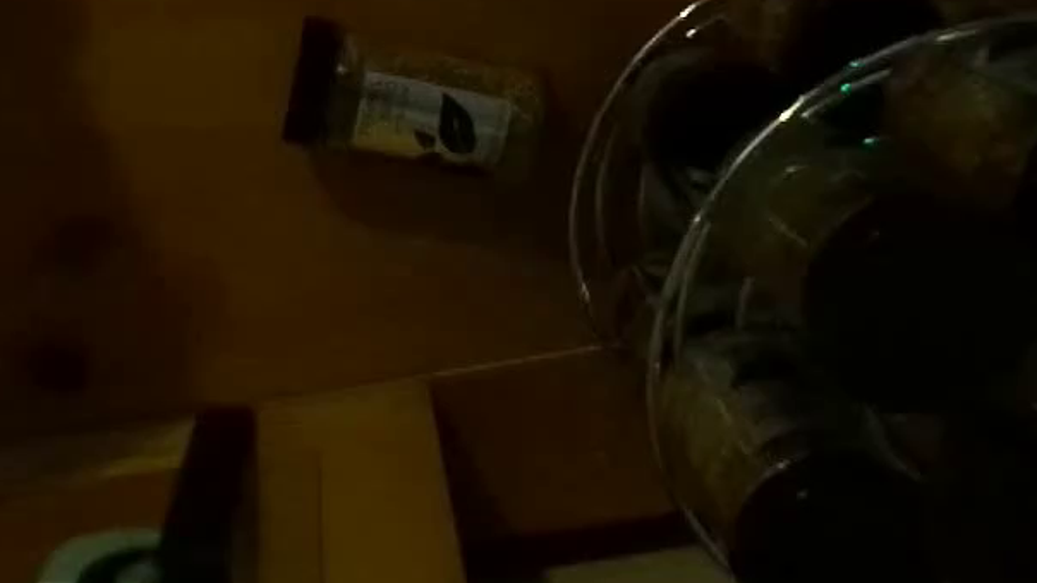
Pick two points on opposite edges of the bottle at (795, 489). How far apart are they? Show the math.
True span ~ 3.9 cm
Edges: (711, 539), (862, 450)
Apparent span = sqrt((862 - 711)**2 + (539 - 450)**2) = 175 px
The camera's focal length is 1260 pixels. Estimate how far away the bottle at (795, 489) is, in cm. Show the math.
Depth = focal length * true span / apparent span = 1260 * 3.9 / 175 = 28.1 cm
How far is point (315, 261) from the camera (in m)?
0.494
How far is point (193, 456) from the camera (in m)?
0.144
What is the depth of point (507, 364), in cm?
51.2
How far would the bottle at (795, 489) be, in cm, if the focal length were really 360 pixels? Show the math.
Depth = focal length * true span / apparent span = 360 * 3.9 / 175 = 8.0 cm
